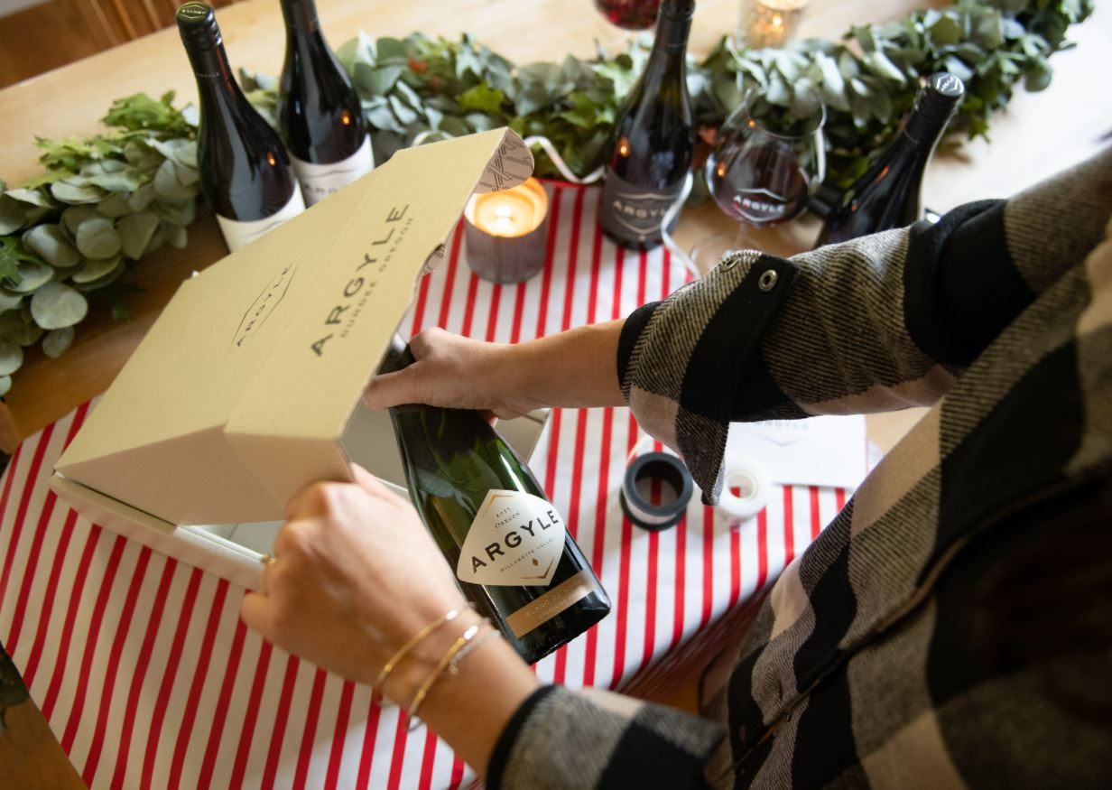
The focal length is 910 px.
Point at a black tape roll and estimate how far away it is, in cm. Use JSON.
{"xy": [656, 472], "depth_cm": 70.8}
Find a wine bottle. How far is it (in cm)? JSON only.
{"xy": [495, 526], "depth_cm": 58.2}
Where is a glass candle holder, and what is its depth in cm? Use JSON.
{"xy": [507, 233], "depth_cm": 76.5}
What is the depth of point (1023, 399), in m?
0.406
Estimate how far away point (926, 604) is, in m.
0.421
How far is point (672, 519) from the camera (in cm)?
68.0
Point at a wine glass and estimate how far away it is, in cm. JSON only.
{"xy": [762, 172], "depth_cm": 77.7}
